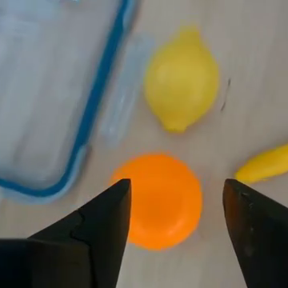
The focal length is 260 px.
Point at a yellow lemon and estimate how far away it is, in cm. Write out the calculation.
Pixel: (181, 76)
Opposite edges: (148, 106), (213, 56)
Size in the image = √((213 - 148)² + (106 - 56)²) = 82 px
True size ≈ 4.4 cm
Distance from the camera = focal length · true size / size in the image = 260 · 4.4 / 82 = 14.0 cm
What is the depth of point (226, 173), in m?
0.163
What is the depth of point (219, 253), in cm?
15.9
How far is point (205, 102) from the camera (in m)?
0.136
